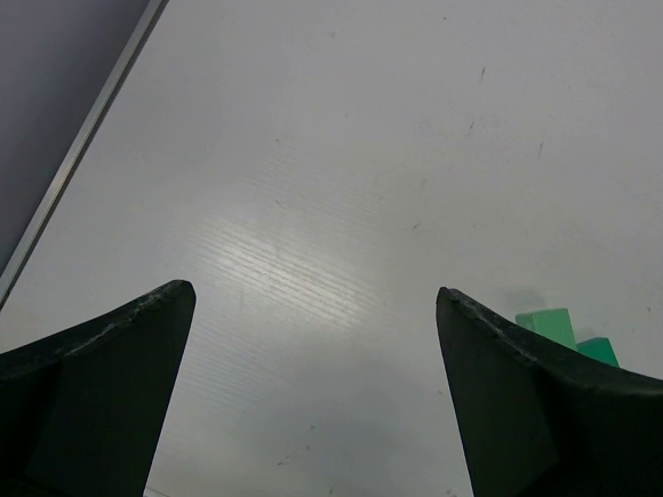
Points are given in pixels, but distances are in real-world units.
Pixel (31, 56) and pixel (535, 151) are 43.1 centimetres apart.
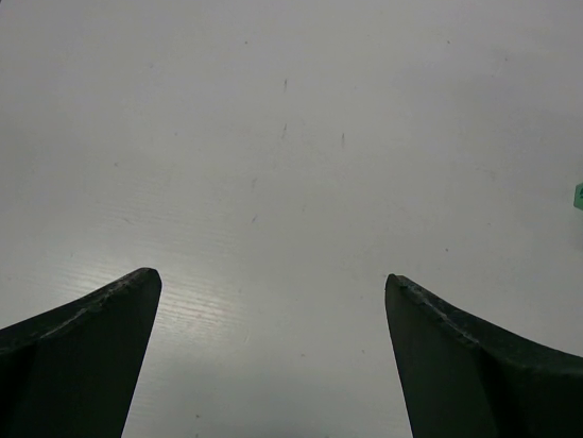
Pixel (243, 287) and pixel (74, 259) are 15.0 centimetres apart.
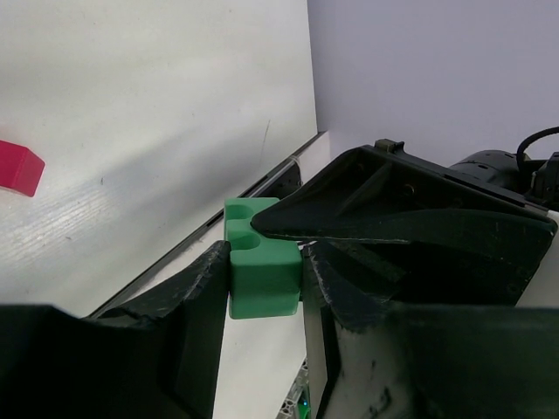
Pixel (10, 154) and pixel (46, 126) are 4.8 centimetres apart.
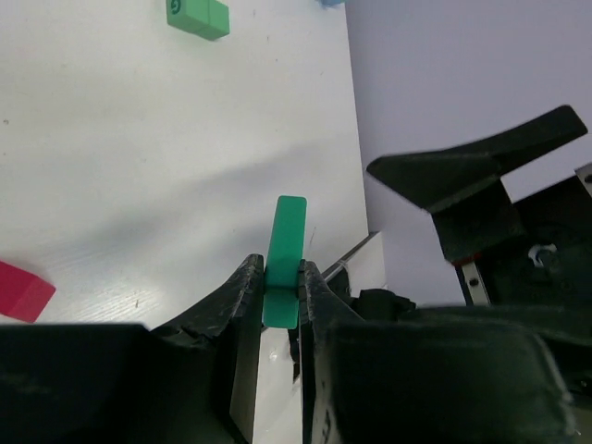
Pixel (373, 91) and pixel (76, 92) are 58.8 centimetres apart.
